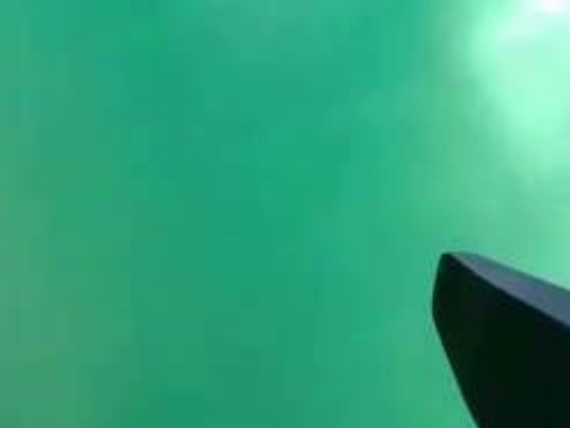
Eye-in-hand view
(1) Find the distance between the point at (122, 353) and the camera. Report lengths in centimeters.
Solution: 17.1 centimeters
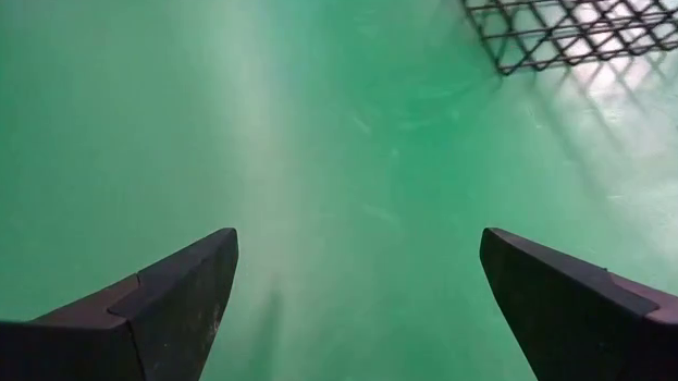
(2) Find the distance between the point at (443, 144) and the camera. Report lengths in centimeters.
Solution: 21.3 centimeters
